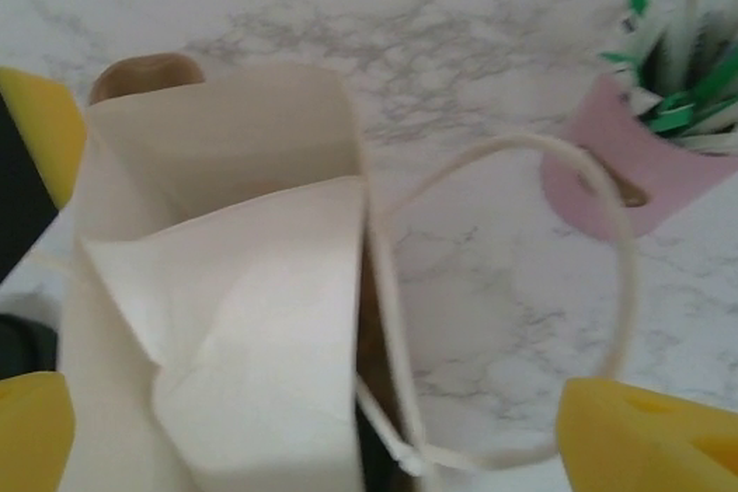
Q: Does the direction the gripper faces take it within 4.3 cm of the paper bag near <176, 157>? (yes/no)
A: no
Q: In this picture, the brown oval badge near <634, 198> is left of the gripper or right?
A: right
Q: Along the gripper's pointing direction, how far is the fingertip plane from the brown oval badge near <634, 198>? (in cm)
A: 26.5 cm
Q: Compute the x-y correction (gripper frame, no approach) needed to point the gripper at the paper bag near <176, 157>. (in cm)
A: 6.9 cm left / 2.7 cm down
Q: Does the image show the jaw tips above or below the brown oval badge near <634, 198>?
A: below
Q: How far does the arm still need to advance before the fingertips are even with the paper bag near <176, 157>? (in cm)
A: 18.2 cm
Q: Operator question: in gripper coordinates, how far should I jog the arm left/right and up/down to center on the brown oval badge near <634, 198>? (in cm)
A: 21.4 cm right / 8.7 cm down
